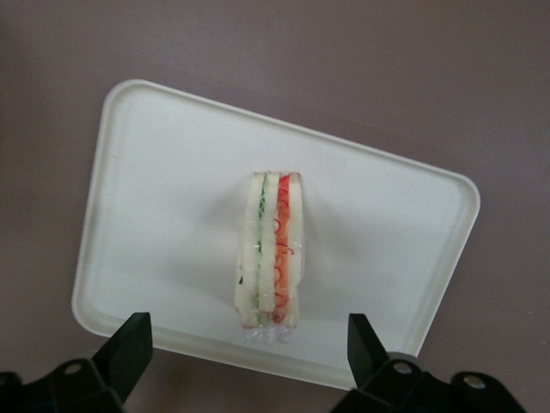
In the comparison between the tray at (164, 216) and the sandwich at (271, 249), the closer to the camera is the sandwich.
